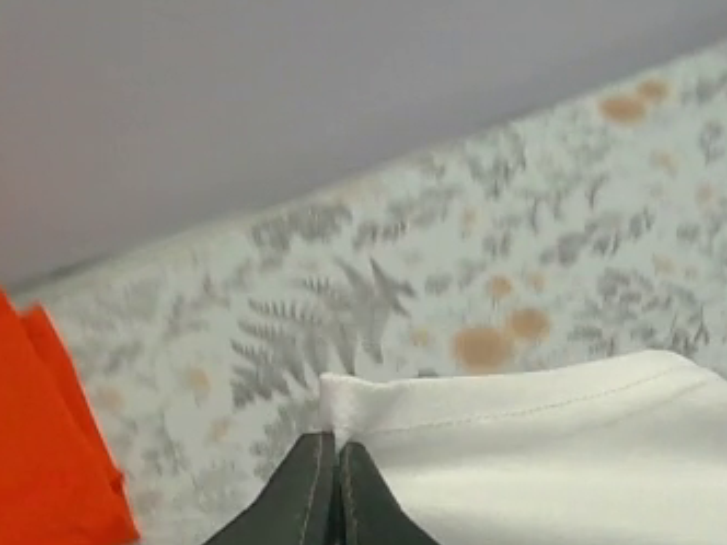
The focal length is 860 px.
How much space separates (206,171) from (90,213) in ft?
0.290

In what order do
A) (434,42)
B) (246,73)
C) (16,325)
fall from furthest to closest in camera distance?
1. (434,42)
2. (246,73)
3. (16,325)

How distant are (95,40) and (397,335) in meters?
0.268

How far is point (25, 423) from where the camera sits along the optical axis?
0.514 m

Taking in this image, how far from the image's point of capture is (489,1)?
66.5 centimetres

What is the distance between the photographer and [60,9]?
1.636ft

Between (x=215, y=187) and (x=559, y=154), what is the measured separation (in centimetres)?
28.0

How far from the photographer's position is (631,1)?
75.1cm

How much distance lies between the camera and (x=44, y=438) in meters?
0.507

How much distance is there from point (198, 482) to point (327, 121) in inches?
11.53

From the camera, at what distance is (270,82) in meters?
0.612

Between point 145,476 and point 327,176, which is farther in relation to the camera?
point 327,176

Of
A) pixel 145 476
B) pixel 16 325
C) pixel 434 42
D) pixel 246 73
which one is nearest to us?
pixel 145 476

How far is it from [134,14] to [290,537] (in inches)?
19.10

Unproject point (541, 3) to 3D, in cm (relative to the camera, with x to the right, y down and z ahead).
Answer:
(13.9, -20.9, 69.6)

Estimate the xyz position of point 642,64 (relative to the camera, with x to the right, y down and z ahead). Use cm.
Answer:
(25.4, -18.8, 80.9)

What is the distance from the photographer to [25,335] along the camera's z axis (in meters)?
0.552

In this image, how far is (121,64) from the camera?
0.543m

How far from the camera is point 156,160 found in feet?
1.989

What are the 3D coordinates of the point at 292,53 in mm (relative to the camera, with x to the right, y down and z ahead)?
(-49, -149, 605)

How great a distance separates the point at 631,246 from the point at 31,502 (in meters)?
0.454

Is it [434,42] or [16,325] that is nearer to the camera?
[16,325]
